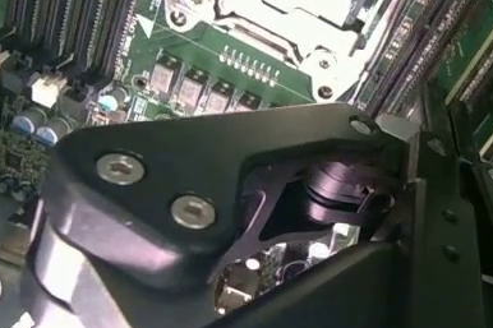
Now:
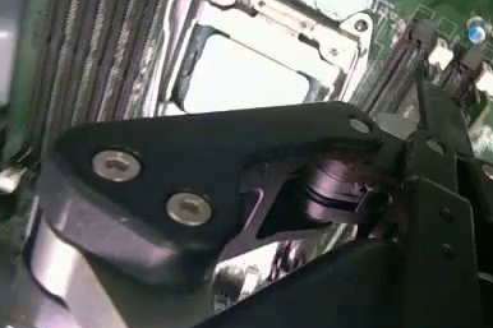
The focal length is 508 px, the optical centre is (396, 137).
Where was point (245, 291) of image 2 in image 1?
hidden
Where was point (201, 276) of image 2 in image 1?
on the gripper
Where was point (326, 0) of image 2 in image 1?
out of view
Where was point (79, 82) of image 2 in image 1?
out of view
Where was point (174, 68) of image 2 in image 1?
out of view
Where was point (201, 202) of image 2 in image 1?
on the gripper
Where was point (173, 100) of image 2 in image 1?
out of view
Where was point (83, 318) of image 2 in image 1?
on the gripper
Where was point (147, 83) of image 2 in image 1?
out of view
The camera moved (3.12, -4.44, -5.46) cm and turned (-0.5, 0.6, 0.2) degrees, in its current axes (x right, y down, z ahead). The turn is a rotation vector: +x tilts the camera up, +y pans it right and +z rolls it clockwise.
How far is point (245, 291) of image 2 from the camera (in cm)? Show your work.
Match in image 1: hidden, so can't triangulate
Depth: about 27.4 cm
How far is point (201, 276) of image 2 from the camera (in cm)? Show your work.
Match in image 1: it moves with the camera, so can't triangulate
Depth: about 7.0 cm
